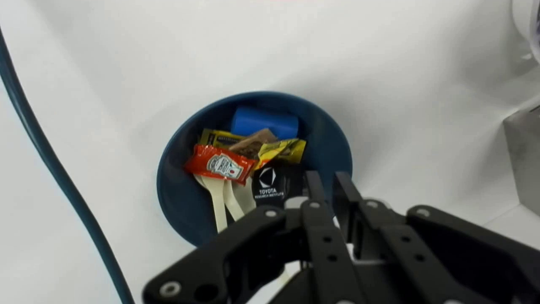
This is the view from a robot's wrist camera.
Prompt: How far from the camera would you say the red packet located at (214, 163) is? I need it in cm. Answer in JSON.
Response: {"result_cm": 28.7}

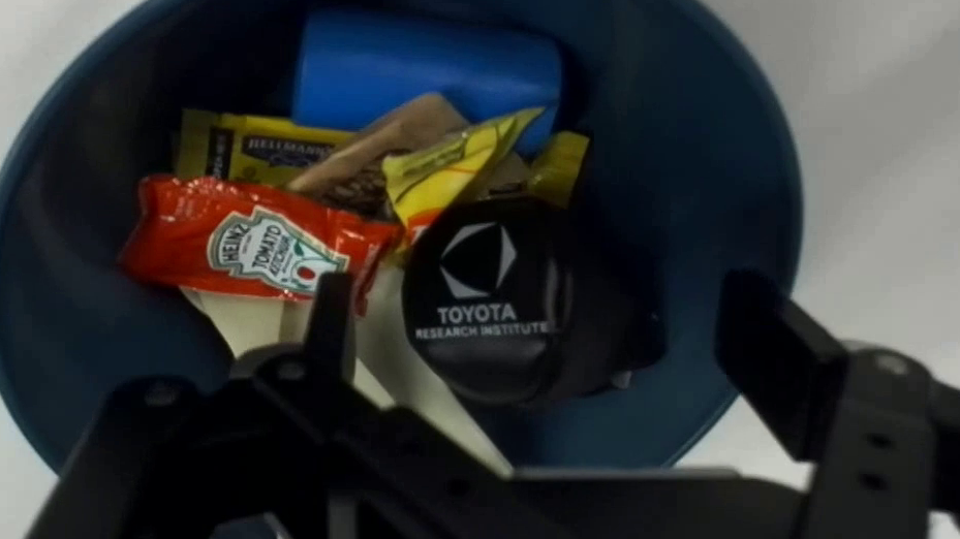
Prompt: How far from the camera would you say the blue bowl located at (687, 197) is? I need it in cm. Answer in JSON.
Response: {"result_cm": 18.3}

